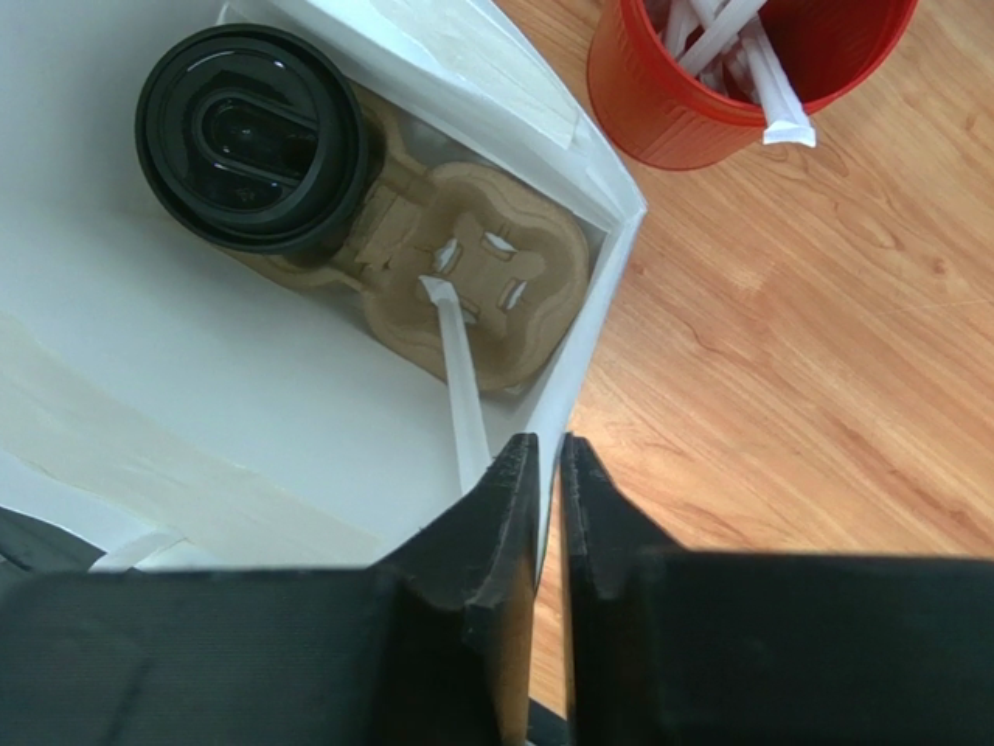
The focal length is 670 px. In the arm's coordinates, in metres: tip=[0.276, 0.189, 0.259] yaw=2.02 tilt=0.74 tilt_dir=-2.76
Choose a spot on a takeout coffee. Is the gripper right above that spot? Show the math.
Takeout coffee: pixel (252, 139)
Spot straight below the gripper: (526, 341)
Error right in the picture ≈ -0.101 m
Error up in the picture ≈ 0.088 m
Picture right, in the arm's axes = (cos(yaw), sin(yaw)) = (cos(2.02), sin(2.02)) = (-0.434, 0.901)
Picture up, in the arm's axes = (-sin(yaw), cos(yaw)) = (-0.901, -0.434)
Move = error right · picture right + error up · picture up = -0.101 · (-0.434, 0.901) + 0.088 · (-0.901, -0.434) = (-0.035, -0.129) m
Target = tip + move = (0.276, 0.189) + (-0.035, -0.129) = (0.241, 0.060) m
Length of the move = √((-0.035)² + (-0.129)²) = 0.134 m
Lined up (within 0.02 m)? 0.134 ≥ 0.02, so no
